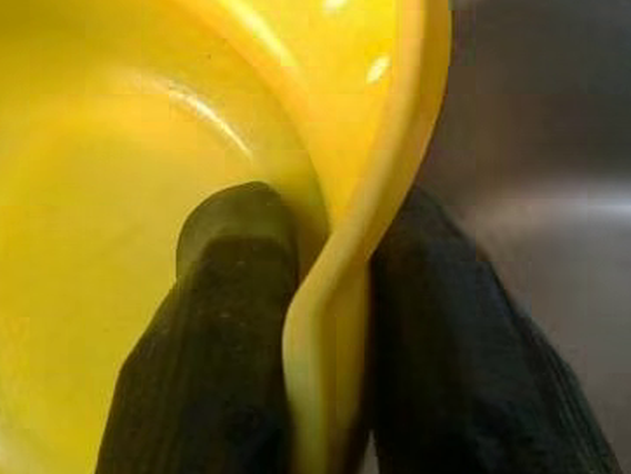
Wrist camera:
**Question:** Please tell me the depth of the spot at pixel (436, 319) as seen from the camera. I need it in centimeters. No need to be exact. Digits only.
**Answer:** 6

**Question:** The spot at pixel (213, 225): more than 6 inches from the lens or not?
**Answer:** no

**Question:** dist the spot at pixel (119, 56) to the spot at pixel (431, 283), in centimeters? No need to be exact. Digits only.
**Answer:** 7

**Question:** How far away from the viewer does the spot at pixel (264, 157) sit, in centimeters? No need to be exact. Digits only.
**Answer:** 10

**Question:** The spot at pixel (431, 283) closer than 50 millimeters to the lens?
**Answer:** no

